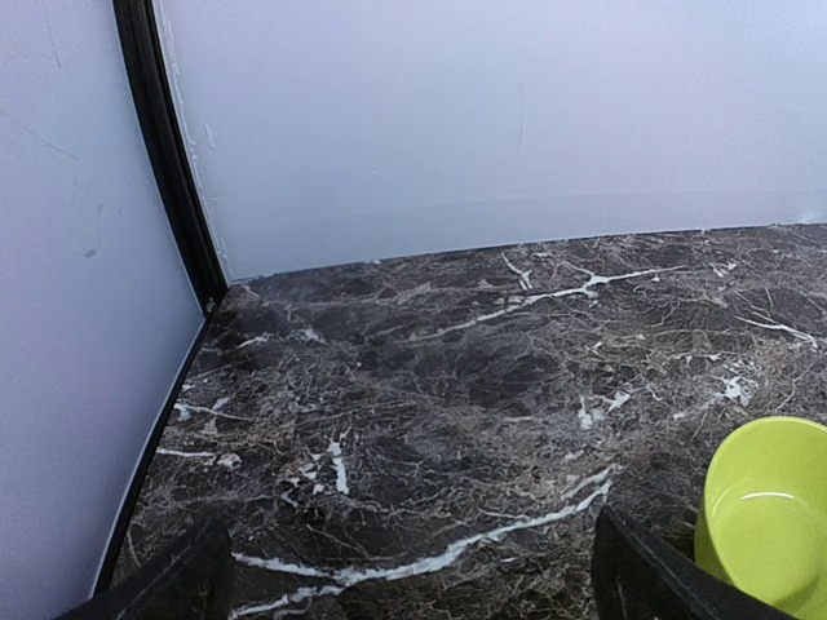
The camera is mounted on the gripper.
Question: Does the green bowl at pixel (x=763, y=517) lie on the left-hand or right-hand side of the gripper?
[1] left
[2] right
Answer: [2]

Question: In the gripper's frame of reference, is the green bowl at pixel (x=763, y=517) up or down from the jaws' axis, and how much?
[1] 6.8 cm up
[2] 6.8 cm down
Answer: [2]

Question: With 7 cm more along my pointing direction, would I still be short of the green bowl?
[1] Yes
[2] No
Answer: [2]

